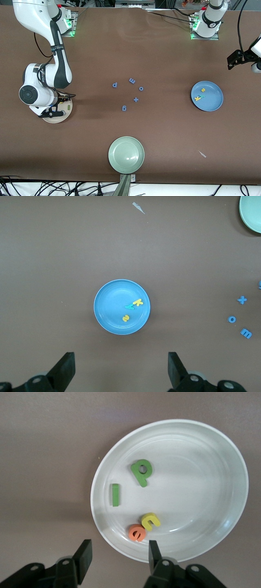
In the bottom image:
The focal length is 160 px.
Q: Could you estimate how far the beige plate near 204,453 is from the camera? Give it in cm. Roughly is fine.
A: 19 cm.
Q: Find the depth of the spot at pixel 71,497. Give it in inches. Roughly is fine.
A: 9 in.
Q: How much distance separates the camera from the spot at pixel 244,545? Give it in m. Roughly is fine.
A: 0.26 m.
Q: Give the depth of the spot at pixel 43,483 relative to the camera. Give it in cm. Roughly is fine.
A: 21 cm.
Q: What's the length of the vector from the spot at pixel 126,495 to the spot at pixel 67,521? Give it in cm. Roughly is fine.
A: 10 cm.
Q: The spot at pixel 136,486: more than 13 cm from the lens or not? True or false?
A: True.
